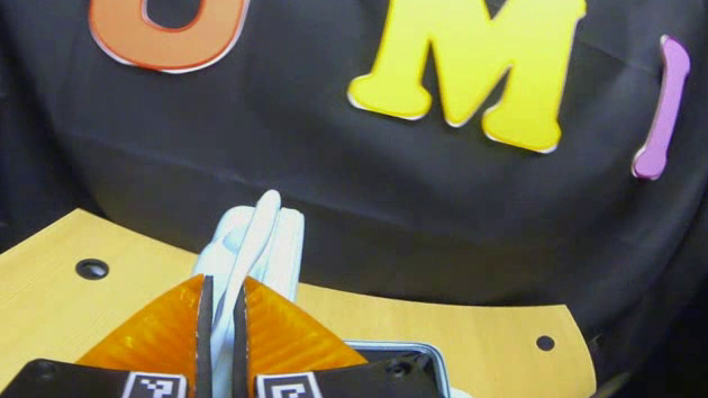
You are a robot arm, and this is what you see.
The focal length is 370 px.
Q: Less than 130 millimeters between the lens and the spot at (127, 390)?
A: Yep.
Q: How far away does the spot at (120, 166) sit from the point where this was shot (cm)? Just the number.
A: 49.9
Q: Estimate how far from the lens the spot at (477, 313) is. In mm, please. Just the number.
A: 668
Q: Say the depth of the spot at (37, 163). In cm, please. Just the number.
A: 49.4
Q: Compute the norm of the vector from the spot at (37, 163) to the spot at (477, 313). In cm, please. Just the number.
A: 93.2
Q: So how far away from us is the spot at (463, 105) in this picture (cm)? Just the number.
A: 48.5
